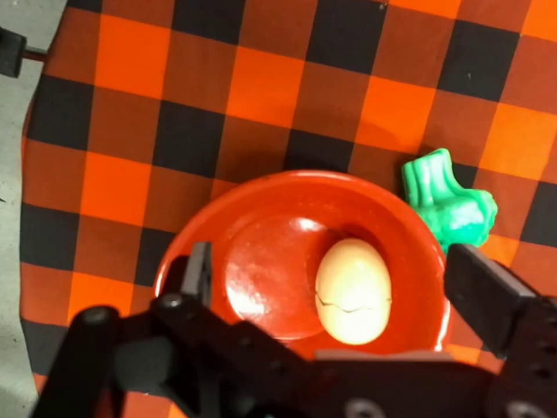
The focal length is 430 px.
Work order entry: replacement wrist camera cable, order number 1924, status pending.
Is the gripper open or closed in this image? It is open.
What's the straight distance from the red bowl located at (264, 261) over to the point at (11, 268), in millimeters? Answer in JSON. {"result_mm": 987}
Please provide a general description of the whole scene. A red bowl containing a light brown egg with a visible crack line rests on an orange and black checked cloth. A shiny green toy-like object lies beside the bowl. Dark gripper parts extend into view along the lower edge, and a grey surface is visible at the left.
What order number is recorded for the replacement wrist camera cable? Order number 1924
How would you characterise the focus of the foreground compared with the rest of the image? The dark foreground parts at the bottom are blurred, while the objects and surface beyond them are noticeably sharper.
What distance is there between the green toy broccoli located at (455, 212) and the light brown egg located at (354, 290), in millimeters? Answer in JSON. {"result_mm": 69}
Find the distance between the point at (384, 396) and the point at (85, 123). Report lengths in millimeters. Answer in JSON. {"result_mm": 238}
